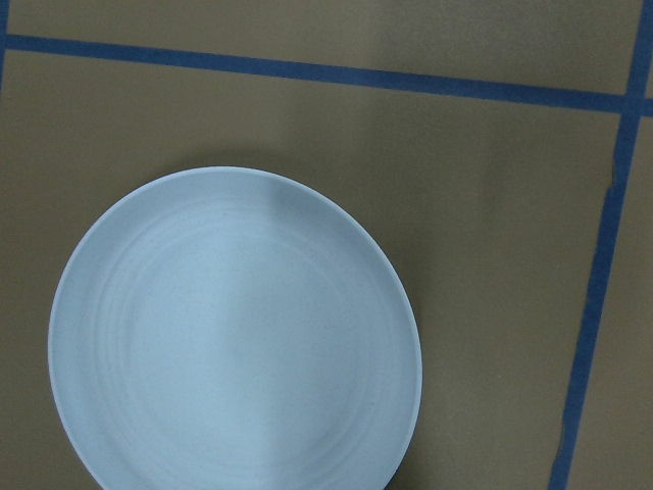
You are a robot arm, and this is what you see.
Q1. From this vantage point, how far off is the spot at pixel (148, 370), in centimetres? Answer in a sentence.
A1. From the lens, the spot at pixel (148, 370) is about 30.8 centimetres away.

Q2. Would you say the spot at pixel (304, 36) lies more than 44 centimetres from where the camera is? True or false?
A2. False.

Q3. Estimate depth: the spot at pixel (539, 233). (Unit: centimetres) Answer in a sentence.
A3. Along the camera's viewing axis, the spot at pixel (539, 233) is 27.1 centimetres out.

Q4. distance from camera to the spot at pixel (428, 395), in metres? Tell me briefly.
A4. The spot at pixel (428, 395) sits 0.288 metres from the camera.

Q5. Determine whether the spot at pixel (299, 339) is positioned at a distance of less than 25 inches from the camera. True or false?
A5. True.

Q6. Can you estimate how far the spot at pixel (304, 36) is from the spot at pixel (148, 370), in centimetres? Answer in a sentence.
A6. The segment joining the spot at pixel (148, 370) and the spot at pixel (304, 36) has a length of 23.4 centimetres.

